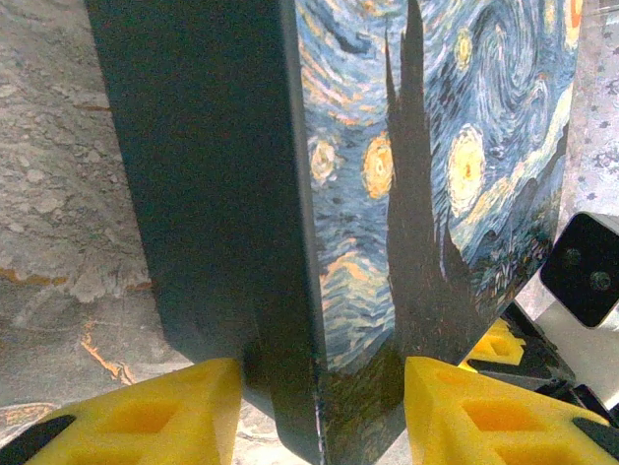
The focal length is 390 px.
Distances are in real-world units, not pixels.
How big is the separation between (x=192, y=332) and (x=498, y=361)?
122mm

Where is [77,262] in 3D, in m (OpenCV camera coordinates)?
(-0.064, 0.008, 0.106)

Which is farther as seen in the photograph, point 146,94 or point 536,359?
point 536,359

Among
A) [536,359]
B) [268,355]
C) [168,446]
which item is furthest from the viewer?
[536,359]

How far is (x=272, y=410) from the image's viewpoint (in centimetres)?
8.7

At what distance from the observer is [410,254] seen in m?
0.085

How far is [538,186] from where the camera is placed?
0.150 meters

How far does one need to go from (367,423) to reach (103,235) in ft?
0.282

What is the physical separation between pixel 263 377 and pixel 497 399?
0.047 m

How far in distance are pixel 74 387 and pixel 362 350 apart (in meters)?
0.087

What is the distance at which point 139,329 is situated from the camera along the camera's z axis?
4.76 inches

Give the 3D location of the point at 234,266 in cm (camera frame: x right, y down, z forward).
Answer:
(-1.5, 0.7, 7.8)

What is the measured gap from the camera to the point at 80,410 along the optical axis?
6.6 centimetres

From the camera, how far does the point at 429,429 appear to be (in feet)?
0.238

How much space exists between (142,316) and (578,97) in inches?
23.25

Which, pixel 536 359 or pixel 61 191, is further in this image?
pixel 536 359

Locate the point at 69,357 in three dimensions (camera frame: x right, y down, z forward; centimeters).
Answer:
(-6.7, 3.5, 10.8)

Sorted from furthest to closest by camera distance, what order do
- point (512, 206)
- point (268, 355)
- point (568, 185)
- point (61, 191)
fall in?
point (568, 185), point (512, 206), point (61, 191), point (268, 355)

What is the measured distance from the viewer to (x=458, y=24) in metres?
0.083

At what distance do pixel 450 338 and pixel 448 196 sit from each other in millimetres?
43

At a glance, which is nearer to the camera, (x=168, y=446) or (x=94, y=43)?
(x=168, y=446)

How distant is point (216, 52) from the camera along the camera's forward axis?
0.205 feet

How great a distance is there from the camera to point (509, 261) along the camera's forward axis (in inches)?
5.43
